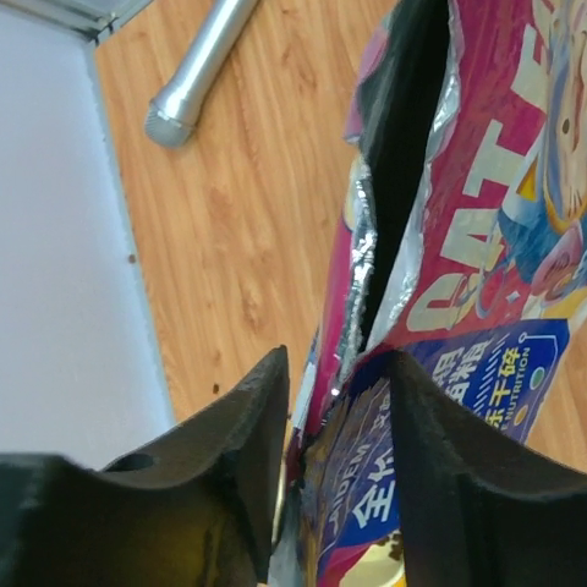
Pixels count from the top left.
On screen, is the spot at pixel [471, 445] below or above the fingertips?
below
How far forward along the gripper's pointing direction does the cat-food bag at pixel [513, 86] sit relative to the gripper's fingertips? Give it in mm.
42 millimetres
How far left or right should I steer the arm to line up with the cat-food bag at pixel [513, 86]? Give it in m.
right 0.043 metres
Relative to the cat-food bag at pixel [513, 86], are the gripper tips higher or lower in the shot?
lower
